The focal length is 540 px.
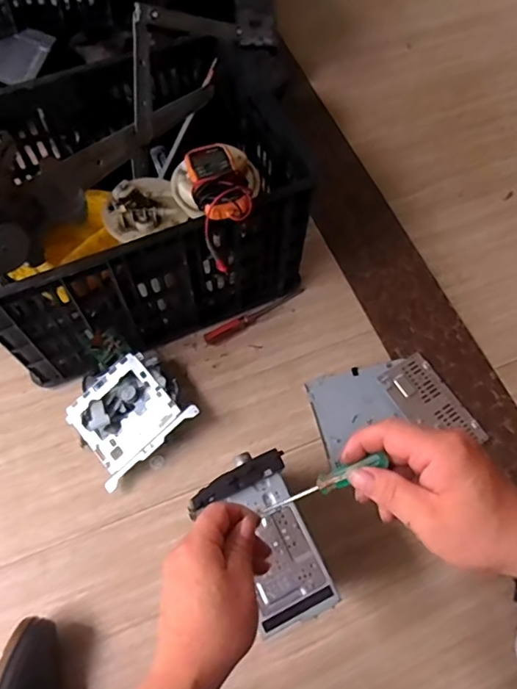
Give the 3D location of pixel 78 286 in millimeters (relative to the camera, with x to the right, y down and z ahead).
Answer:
(-233, -76, 700)

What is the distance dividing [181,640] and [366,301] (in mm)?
720

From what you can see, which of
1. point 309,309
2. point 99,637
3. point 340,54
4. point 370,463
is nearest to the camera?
point 370,463

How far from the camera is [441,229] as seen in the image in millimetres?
1014

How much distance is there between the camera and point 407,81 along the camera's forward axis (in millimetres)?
1181

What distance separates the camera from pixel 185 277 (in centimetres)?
78.4

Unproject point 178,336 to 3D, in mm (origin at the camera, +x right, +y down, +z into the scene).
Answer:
(-138, -15, 935)

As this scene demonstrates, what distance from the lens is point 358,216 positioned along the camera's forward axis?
1.036 meters

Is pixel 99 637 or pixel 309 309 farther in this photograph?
pixel 309 309

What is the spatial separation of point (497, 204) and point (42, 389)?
91.0 cm

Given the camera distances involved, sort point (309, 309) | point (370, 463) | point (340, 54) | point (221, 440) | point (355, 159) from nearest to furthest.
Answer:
point (370, 463) < point (221, 440) < point (309, 309) < point (355, 159) < point (340, 54)

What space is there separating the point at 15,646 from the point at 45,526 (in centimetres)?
16.9

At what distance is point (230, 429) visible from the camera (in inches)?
33.82

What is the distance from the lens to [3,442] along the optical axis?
33.91 inches

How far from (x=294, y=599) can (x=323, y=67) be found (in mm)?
1127

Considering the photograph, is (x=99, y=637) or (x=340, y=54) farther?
(x=340, y=54)

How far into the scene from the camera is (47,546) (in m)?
0.785

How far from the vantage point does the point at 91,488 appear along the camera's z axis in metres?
0.818

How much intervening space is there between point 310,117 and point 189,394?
0.619 metres

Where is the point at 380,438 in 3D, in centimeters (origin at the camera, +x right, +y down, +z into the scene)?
(8.1, 6.2, 35.6)

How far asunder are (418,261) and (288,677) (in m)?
0.706

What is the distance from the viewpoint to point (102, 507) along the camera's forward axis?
806 mm

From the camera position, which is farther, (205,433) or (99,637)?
(205,433)
